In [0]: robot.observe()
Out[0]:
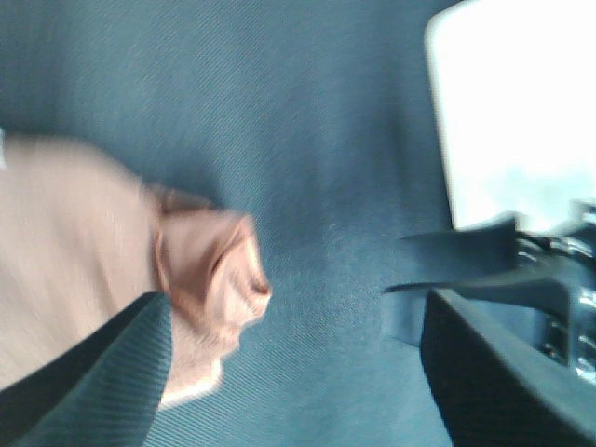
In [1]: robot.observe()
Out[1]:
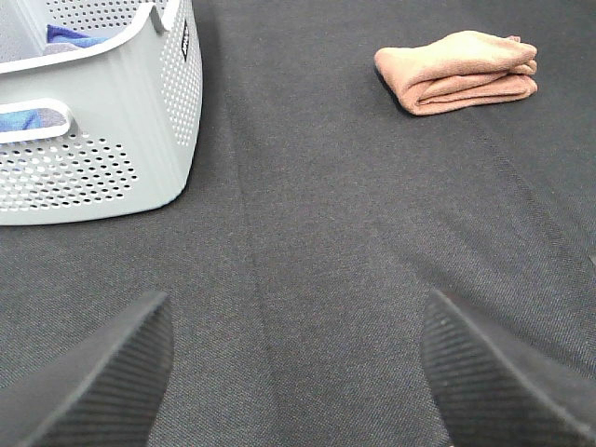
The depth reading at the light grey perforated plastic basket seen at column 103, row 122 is 37 centimetres.
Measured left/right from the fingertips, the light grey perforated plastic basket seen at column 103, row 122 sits 15 centimetres left.
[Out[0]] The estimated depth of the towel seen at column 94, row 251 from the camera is 24 centimetres.
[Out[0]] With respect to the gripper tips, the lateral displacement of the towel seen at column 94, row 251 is 10 centimetres left.
